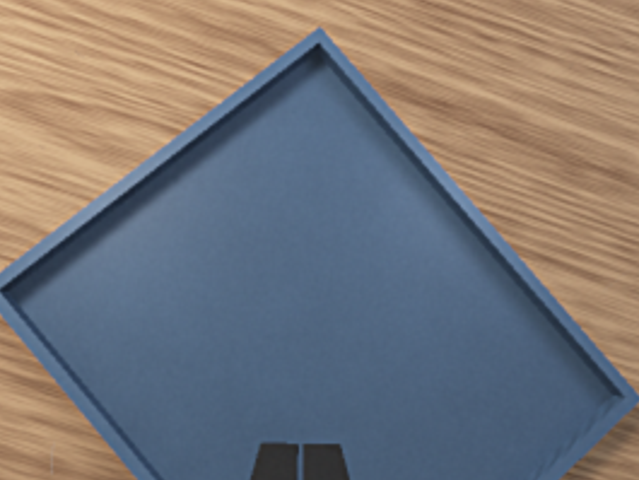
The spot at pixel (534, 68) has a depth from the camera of 11 inches.
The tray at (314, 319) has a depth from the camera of 9 inches.
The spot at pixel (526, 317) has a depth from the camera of 9 inches.
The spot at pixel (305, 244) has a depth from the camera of 9 inches.
